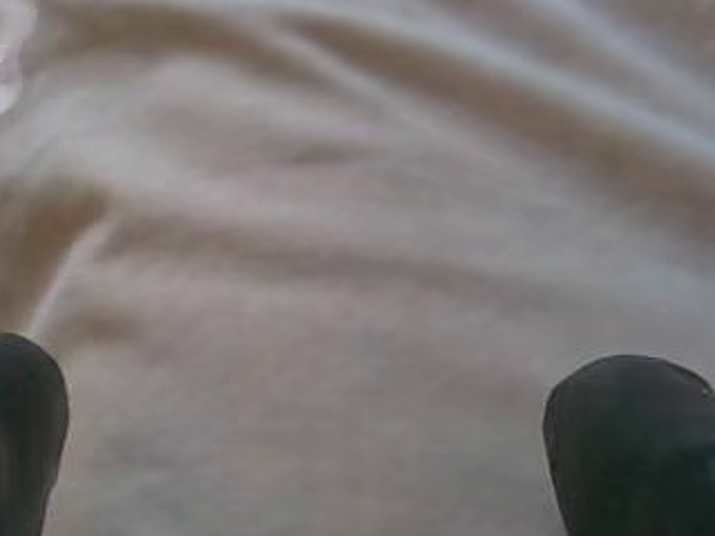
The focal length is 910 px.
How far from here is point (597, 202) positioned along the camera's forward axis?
0.456ft

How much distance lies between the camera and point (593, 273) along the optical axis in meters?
0.133

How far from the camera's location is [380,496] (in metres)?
0.113

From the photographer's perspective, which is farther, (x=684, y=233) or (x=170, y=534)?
(x=684, y=233)

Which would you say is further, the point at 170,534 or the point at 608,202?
the point at 608,202

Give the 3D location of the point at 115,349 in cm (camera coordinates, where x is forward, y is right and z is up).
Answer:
(12.8, -3.5, -1.2)

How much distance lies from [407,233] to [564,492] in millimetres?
46

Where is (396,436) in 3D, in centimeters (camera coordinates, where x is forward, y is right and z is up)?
(11.7, 0.5, -2.2)

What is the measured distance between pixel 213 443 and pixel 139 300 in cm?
2.6

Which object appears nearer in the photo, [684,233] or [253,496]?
[253,496]

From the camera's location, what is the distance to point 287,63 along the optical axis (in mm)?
150

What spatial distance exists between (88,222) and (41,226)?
0.037 feet

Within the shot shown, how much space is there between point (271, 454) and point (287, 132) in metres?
0.053

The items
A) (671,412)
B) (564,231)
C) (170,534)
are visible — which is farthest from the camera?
(564,231)

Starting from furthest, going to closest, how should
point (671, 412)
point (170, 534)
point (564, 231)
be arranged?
point (564, 231) → point (170, 534) → point (671, 412)

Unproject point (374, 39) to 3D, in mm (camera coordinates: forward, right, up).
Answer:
(151, 2, 37)

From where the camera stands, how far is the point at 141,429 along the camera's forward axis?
0.396 feet

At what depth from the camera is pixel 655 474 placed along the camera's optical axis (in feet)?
0.259

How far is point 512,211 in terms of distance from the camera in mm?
137

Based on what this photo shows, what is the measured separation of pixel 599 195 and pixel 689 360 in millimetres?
28

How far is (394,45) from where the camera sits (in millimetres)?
150

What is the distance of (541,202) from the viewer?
0.453ft

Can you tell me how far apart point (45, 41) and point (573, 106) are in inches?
3.75
